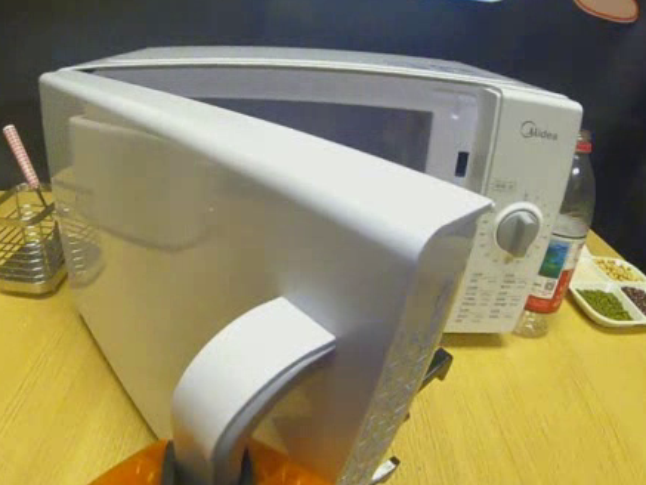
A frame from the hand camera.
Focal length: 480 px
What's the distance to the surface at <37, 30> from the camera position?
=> 22.5 inches
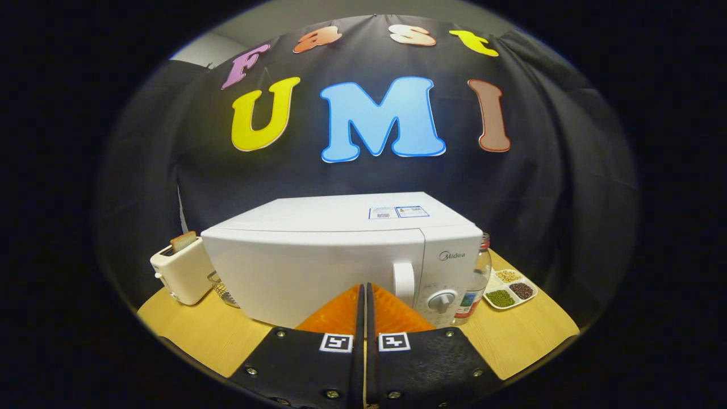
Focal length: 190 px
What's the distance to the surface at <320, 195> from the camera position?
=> 21.7 inches
